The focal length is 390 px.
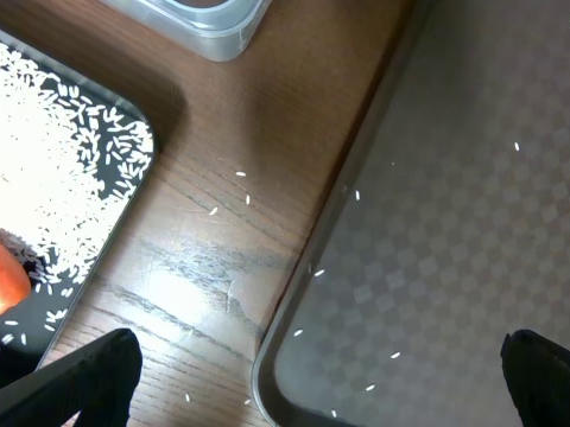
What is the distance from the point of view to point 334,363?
26.4 centimetres

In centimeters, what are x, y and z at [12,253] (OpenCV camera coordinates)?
(-15.6, 2.3, 23.8)

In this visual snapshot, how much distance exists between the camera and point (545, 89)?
0.25 m

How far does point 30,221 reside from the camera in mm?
236

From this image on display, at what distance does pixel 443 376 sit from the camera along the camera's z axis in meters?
0.27

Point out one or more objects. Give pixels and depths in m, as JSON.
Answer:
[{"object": "brown serving tray", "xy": [512, 261], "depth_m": 0.264}, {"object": "black tray", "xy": [86, 180], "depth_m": 0.236}]

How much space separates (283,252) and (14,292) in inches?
5.96

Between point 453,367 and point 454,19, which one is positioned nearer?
point 454,19

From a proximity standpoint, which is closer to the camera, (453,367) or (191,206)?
(191,206)

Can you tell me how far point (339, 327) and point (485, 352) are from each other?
0.379 feet

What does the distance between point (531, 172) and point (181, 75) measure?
0.795ft

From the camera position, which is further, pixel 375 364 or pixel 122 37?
pixel 375 364

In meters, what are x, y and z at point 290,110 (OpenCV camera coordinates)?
(0.004, -0.064, 0.242)

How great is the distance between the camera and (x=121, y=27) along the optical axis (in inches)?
9.07

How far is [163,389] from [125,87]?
0.628 feet

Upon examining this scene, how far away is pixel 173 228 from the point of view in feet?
0.81

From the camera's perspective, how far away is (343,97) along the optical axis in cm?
24.3

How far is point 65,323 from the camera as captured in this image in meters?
0.25
